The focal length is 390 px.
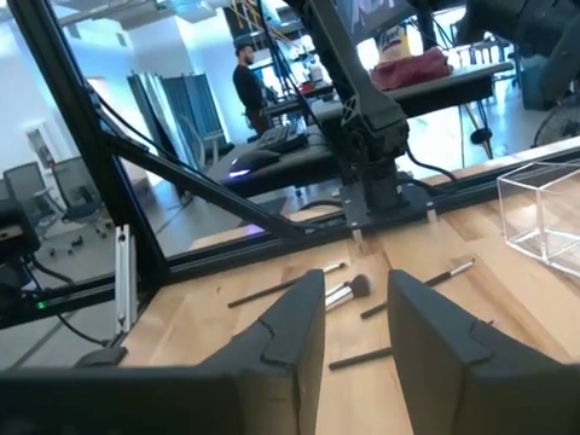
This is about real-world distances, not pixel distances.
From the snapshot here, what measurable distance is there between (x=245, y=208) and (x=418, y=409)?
506 mm

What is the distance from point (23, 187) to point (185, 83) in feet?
6.559

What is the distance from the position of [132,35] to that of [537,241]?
16.262 feet

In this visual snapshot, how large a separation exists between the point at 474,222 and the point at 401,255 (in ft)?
0.356

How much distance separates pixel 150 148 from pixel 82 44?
177.86 inches

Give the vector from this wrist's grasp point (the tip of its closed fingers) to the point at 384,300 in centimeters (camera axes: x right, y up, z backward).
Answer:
(7.8, -6.6, -28.7)

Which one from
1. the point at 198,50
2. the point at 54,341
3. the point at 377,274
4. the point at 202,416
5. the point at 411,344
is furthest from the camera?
the point at 198,50

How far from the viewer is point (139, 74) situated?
4432 millimetres

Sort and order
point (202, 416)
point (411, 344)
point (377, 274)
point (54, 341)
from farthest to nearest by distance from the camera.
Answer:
point (54, 341) → point (377, 274) → point (411, 344) → point (202, 416)

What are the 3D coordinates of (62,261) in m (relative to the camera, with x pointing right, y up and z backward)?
(-2.284, -0.446, -4.120)

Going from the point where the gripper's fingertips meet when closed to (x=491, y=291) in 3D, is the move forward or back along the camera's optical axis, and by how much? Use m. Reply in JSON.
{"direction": "forward", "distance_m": 0.244}

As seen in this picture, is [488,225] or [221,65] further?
[221,65]

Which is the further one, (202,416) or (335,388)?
(335,388)

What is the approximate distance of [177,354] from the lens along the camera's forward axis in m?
0.422

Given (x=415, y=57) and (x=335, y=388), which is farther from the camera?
(x=415, y=57)

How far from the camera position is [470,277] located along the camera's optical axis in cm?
38.2

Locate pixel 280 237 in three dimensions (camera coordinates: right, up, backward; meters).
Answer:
(-0.012, -0.030, -0.586)

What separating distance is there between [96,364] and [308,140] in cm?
71.1

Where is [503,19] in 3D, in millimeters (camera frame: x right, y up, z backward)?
(173, 160, -303)

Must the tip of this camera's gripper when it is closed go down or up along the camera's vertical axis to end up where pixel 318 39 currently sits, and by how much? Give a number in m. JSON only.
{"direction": "up", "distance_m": 0.260}

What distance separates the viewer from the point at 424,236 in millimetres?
496

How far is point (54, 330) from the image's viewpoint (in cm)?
272.6

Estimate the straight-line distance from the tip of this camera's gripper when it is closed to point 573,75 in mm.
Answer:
239

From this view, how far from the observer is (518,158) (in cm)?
63.8

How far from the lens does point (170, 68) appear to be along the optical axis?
14.965 feet

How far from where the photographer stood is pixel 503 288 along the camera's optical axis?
349 mm

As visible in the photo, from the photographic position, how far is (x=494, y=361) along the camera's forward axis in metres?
0.058
